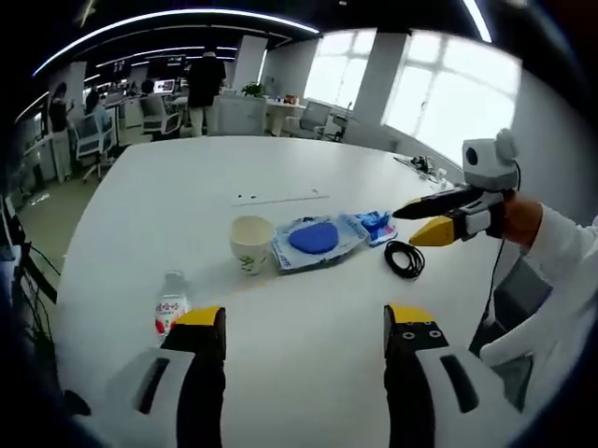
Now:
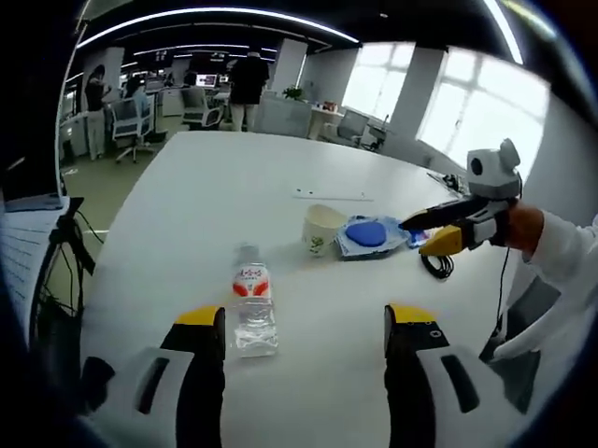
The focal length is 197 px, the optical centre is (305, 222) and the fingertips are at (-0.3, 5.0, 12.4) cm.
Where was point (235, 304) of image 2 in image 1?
[157, 340]
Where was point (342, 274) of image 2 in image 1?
[285, 291]
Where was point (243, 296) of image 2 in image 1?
[161, 333]
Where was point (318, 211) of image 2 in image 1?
[245, 224]
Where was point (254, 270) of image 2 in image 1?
[171, 303]
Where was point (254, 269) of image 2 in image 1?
[171, 302]
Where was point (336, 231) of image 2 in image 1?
[269, 244]
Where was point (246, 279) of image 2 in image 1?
[163, 314]
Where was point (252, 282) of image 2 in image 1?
[169, 317]
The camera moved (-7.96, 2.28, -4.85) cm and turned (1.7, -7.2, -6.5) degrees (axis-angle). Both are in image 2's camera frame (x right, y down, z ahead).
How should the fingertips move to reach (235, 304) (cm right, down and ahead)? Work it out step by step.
Same point in image 1: (157, 340)
Lens distortion: too large to triangulate
Depth ≈ 21.0 cm
Right of the camera ≈ -8.2 cm
Down from the camera ≈ 9.8 cm
Offset = (right, down, depth) − fingertips = (-8.2, 9.8, 21.0) − (-0.3, 5.0, 12.4) = (-7.9, 4.8, 8.6) cm
Between the fingers? no
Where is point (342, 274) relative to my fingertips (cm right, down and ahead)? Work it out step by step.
Same point in image 1: (285, 291)
Lens distortion: too large to triangulate
Depth ≈ 35.1 cm
Right of the camera ≈ 6.9 cm
Down from the camera ≈ 9.7 cm
Offset = (right, down, depth) − fingertips = (6.9, 9.7, 35.1) − (-0.3, 5.0, 12.4) = (7.2, 4.7, 22.7) cm
Between the fingers? no
